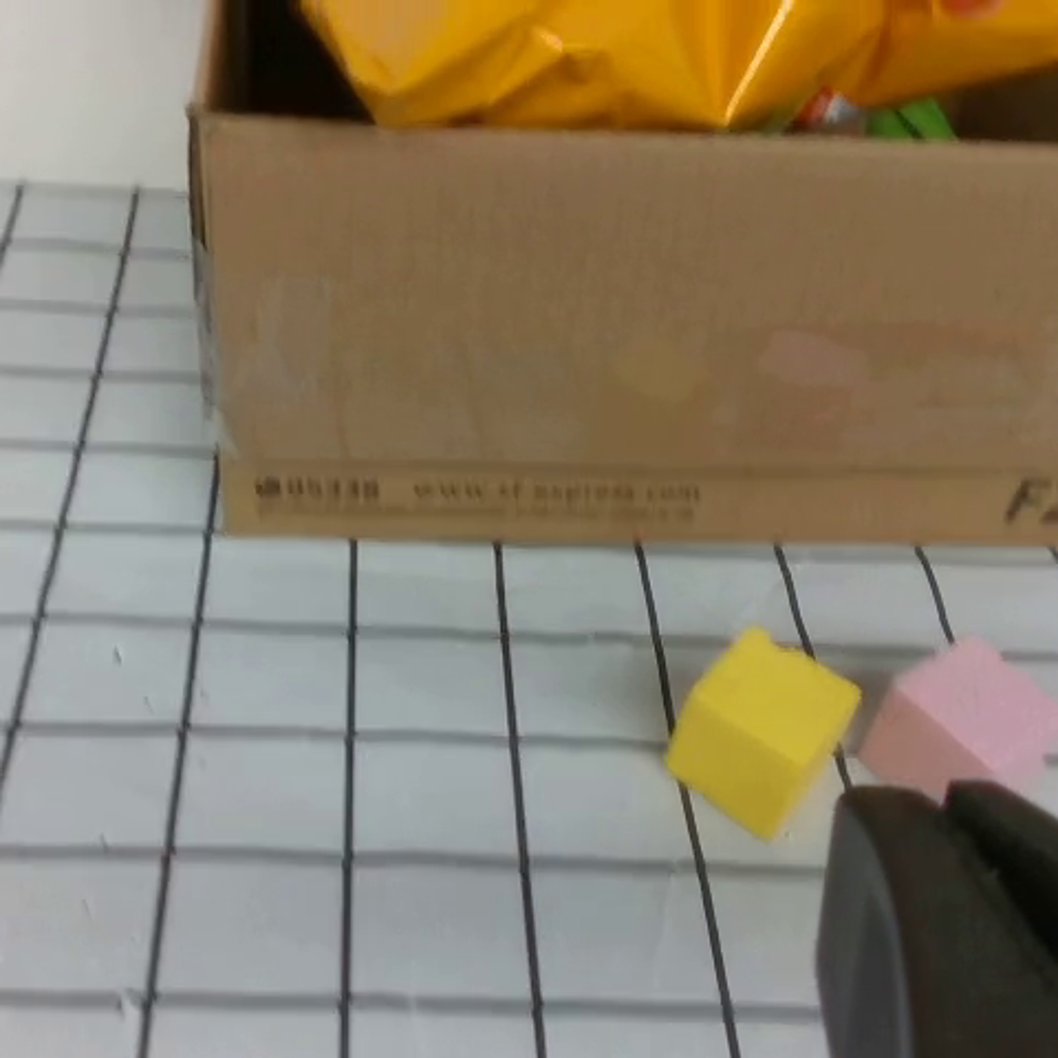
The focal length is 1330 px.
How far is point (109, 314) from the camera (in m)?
0.541
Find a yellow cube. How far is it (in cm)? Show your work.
Pixel: (761, 726)
Opposite edges: (713, 800), (803, 653)
Span in pixels = sqrt((803 - 713)^2 + (800 - 653)^2) = 172 px
Physical span ≈ 5.0 cm
Distance from the camera = focal length * physical span / span in pixels = 1330 * 5.0 / 172 = 38.7 cm
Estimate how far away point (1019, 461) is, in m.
0.444
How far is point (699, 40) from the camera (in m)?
0.364
